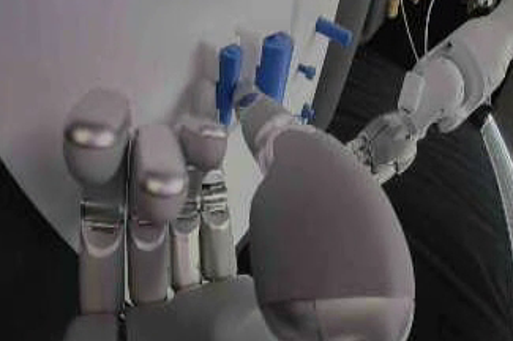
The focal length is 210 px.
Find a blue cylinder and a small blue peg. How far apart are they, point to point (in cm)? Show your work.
Blue cylinder: pixel (275, 62), depth ≈ 14.2 cm
Small blue peg: pixel (229, 78), depth ≈ 13.1 cm
Gap across the image ≈ 3.4 cm
Depth gap = 14.2 - 13.1 = 1.1 cm
Total distance = √(gap across the image² + depth gap²) = √(3.4² + 1.1²) = 3.6 cm
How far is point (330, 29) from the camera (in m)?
0.21
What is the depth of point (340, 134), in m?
1.23
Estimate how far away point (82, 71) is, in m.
0.08
